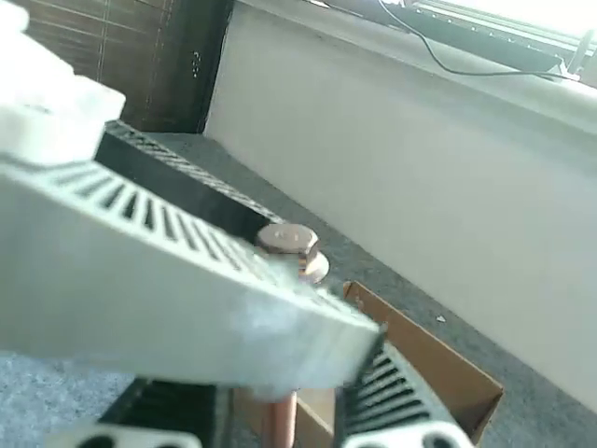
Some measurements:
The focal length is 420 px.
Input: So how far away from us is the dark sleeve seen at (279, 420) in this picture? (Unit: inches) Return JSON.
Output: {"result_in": 4.9}
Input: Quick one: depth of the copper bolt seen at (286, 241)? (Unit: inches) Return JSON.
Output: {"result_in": 4.1}
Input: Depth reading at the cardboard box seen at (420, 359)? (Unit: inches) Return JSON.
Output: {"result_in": 14.3}
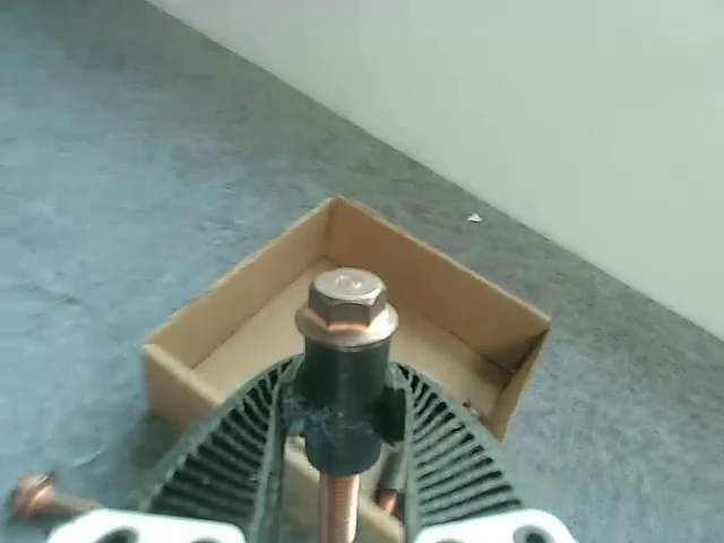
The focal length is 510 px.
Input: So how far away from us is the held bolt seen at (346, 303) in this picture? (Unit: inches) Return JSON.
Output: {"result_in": 3.9}
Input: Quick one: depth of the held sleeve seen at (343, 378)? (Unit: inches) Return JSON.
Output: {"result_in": 4.2}
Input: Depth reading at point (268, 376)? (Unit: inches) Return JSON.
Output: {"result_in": 4.4}
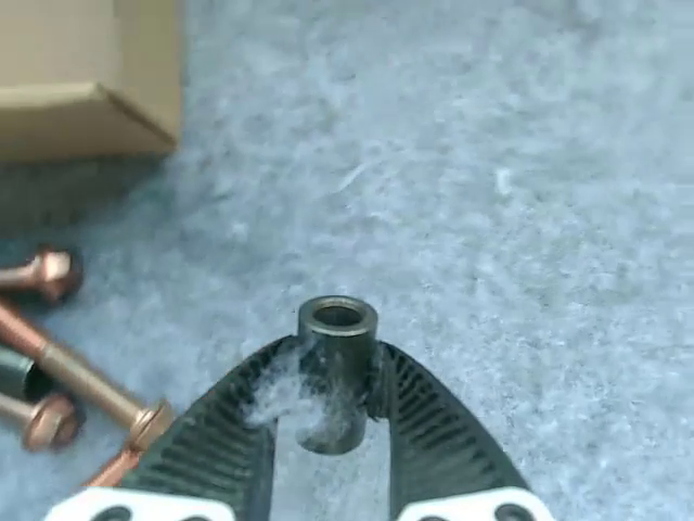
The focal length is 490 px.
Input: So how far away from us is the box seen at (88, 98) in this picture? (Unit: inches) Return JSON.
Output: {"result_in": 4.9}
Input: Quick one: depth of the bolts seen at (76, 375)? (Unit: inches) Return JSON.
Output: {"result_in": 6.5}
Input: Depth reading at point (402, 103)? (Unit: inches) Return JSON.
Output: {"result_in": 6.8}
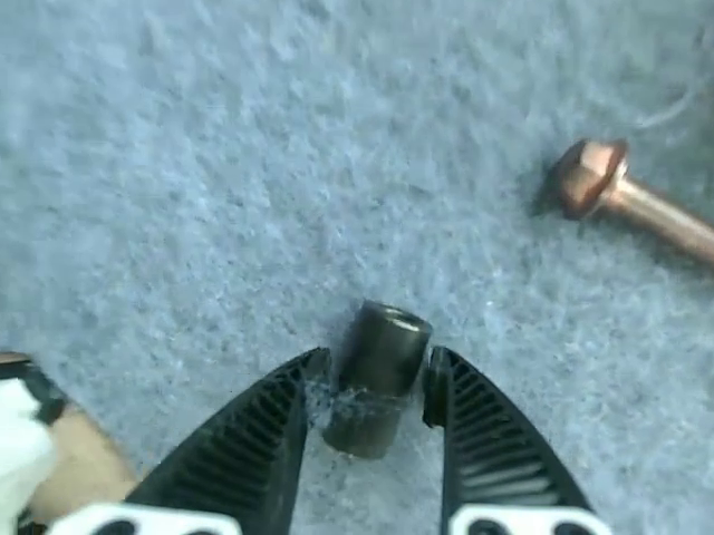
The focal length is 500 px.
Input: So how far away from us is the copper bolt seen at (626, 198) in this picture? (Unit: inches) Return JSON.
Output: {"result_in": 4.4}
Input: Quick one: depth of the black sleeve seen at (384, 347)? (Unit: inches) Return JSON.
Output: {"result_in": 4.4}
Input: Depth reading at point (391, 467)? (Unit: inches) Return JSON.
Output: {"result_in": 5.2}
